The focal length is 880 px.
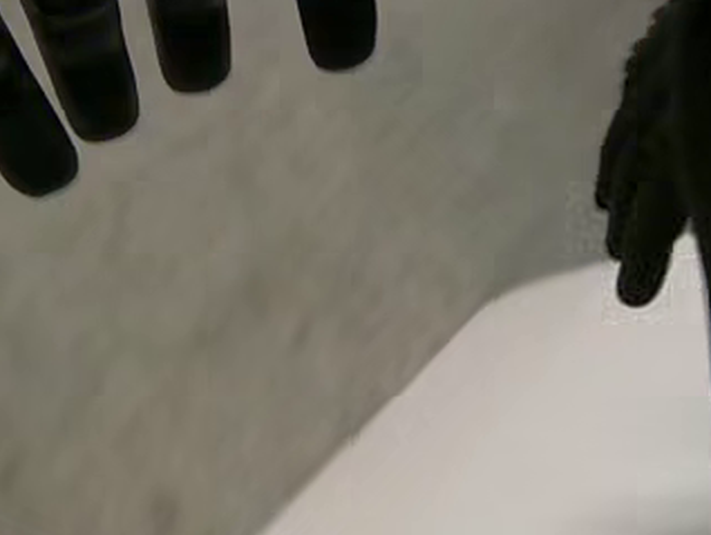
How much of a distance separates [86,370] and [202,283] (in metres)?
0.13

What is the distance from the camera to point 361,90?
899mm

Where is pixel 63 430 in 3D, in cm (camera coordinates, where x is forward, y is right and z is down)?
(63.8, -21.6, 12.1)

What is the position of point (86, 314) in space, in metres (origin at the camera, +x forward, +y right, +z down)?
(0.671, -0.206, 0.036)

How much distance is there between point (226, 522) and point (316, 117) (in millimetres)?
387

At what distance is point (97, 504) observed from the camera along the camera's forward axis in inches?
25.21

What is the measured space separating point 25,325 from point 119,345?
2.92 inches

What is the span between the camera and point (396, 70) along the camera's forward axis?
3.058ft

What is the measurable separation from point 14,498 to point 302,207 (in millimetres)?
367

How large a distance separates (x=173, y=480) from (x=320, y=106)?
0.38m

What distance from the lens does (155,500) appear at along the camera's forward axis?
67.2 cm

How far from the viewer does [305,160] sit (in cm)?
83.9

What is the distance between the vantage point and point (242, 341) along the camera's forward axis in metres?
0.76

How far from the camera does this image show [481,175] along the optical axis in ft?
3.27

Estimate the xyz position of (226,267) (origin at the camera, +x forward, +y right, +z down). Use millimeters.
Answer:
(765, -111, 1)

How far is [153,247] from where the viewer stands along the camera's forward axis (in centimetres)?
72.2

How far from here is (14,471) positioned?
1.994 ft

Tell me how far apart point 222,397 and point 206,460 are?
0.180ft
